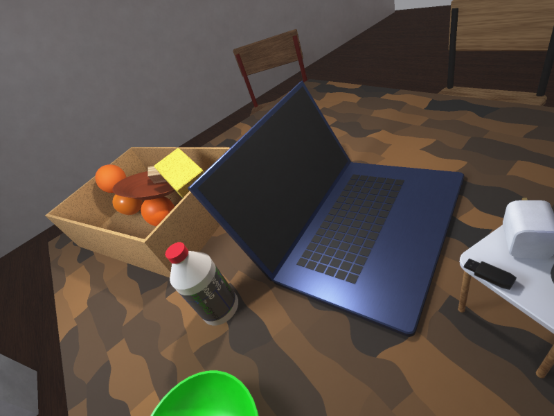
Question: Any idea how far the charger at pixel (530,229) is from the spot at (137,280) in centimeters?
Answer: 67.5 cm.

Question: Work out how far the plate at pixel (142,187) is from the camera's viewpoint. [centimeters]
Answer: 78.3 cm.

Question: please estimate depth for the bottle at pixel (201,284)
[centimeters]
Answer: 45.1 cm.

